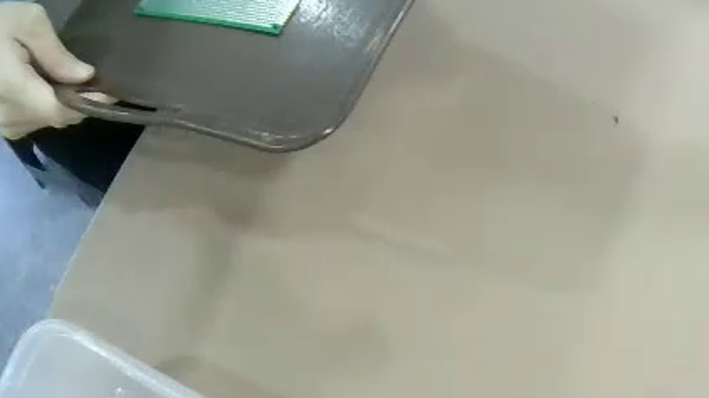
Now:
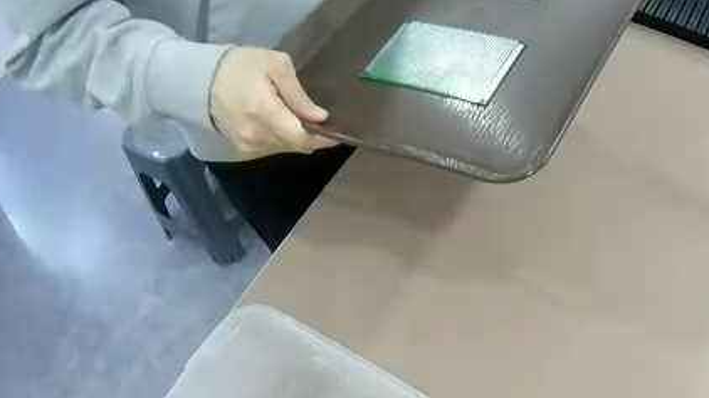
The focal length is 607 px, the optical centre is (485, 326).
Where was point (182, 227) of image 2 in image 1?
[53, 174]
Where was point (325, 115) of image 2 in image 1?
[90, 72]
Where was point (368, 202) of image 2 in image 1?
[188, 155]
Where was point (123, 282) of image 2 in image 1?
[1, 242]
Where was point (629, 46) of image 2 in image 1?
out of view
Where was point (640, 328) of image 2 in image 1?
[518, 283]
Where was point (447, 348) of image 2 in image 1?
[285, 330]
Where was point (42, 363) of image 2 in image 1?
out of view
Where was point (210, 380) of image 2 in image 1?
out of view
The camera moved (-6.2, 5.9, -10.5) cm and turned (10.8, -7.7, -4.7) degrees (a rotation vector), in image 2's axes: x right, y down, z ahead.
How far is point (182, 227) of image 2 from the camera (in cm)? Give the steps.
Match in image 1: (53, 174)
Lens distortion: too large to triangulate
Estimated depth ≈ 163.9 cm
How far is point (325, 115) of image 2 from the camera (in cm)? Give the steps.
Match in image 1: (90, 72)
Lens distortion: too large to triangulate
Estimated depth ≈ 45.8 cm
